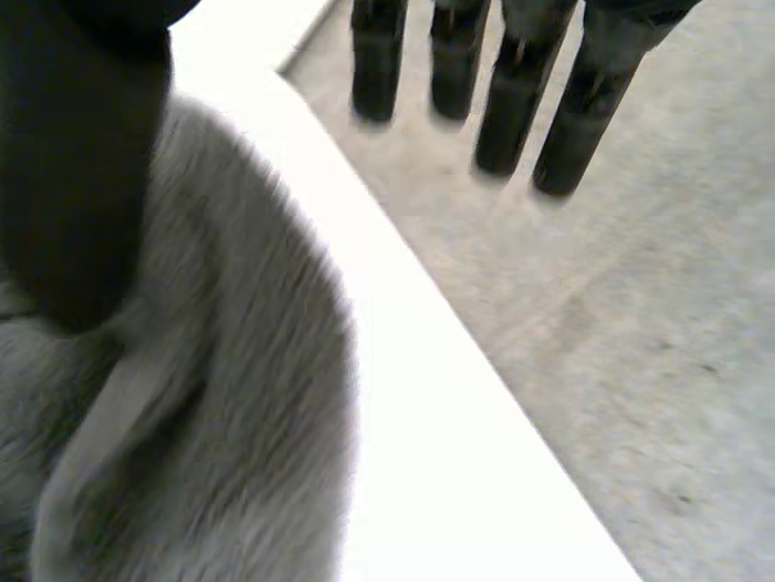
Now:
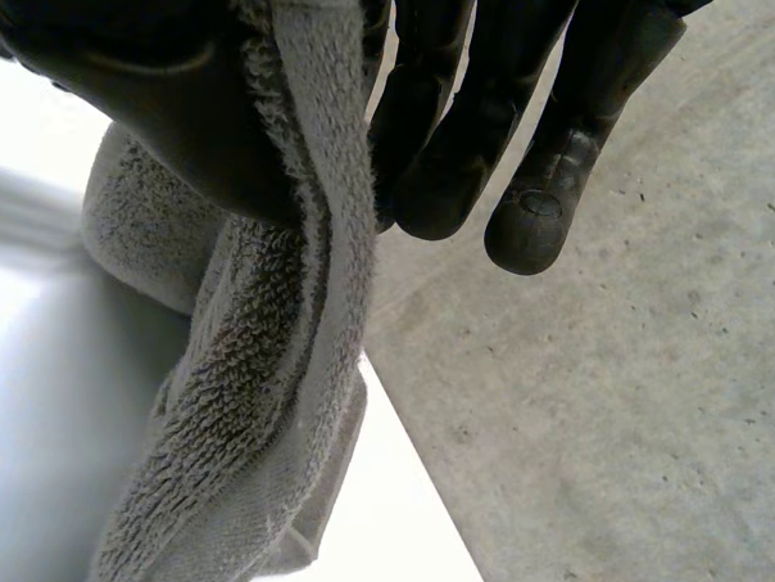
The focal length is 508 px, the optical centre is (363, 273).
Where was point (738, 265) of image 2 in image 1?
out of view
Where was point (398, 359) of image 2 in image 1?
[557, 392]
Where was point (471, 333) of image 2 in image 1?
[671, 347]
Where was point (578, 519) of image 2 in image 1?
out of view
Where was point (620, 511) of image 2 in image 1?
out of view
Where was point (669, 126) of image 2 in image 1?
out of view
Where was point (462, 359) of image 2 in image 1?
[661, 386]
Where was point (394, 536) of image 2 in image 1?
out of view
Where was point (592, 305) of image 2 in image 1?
out of view
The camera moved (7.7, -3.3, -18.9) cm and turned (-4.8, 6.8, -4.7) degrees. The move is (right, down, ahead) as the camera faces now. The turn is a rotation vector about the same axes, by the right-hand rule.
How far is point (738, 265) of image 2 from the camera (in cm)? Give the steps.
Match in image 1: out of view, so can't triangulate
Estimated depth: about 54.8 cm
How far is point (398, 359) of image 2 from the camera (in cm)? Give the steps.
Match in image 1: (557, 392)
Lens distortion: small
Without the rotation = (557, 392) rotated by (4.8, -6.8, 4.7) degrees = (480, 357)
Parallax in x = 480 - 398 = 82 px
Pixels from centre = 480 - 363 = 117 px
Depth = (focal length * move right - pixels from centre * move ahead) / parallax = (508 * 7.7 - 117 * (-18.9)) / 82 = (3911.6 - (-2211.3)) / 82 = 6122.9 / 82 = 74.7 cm
